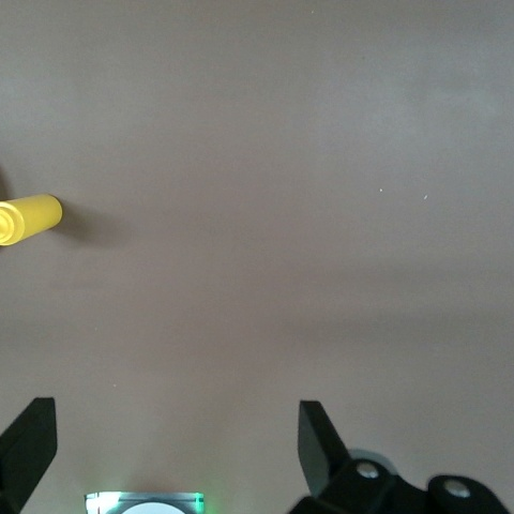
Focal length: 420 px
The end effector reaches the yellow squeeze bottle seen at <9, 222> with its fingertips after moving 19.5 cm left, 6.6 cm up and 27.9 cm forward.
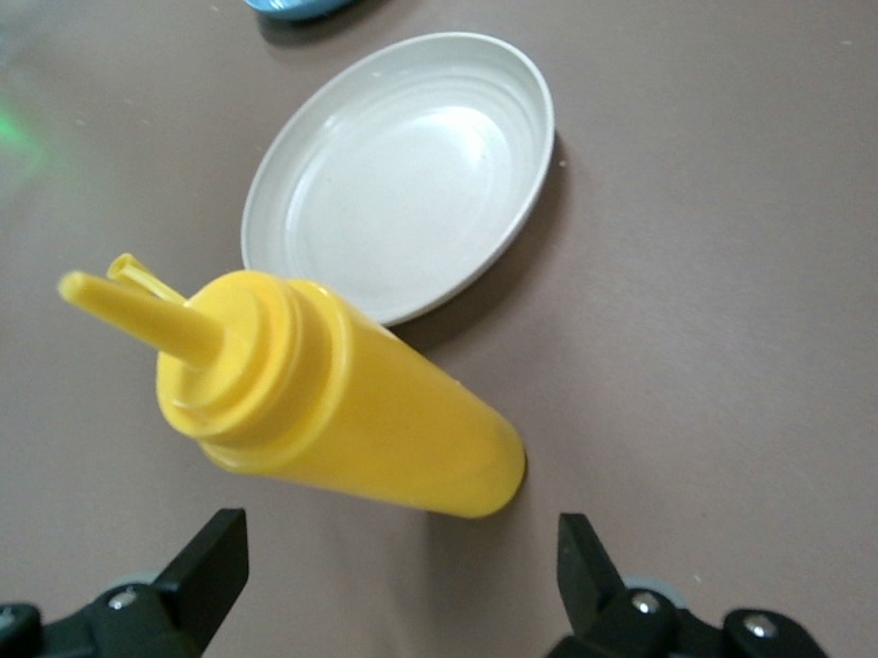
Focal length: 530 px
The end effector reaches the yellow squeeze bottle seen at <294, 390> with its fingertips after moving 1.9 cm left, 5.5 cm up and 5.2 cm back.
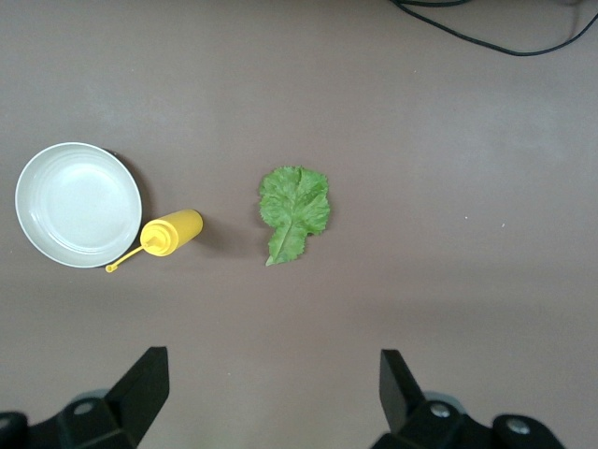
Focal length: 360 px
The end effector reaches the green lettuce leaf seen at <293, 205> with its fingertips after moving 0.3 cm right, 4.4 cm up and 41.6 cm forward.
